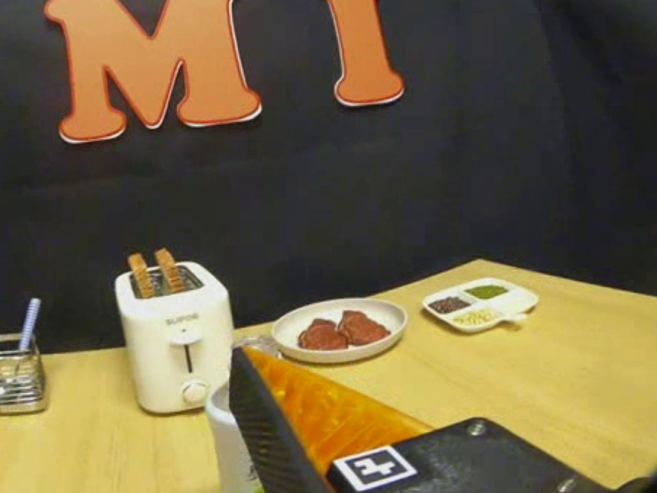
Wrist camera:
Operator: Guess how far the striped straw @ (29, 325) is from the lens. Use centimeters. Answer in JSON.
Robot: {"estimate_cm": 48.2}
Operator: Guess how far the spot at pixel (218, 131) is from the lens. Use centimeters. Answer in JSON.
Robot: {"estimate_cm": 69.1}
Operator: Guess how far the spot at pixel (434, 340) is from the lens. Use centimeters. Answer in JSON.
Robot: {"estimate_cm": 60.1}
Operator: Guess how far the spot at pixel (192, 432) is from the lens. Use centimeters. Answer in JSON.
Robot: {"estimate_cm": 39.3}
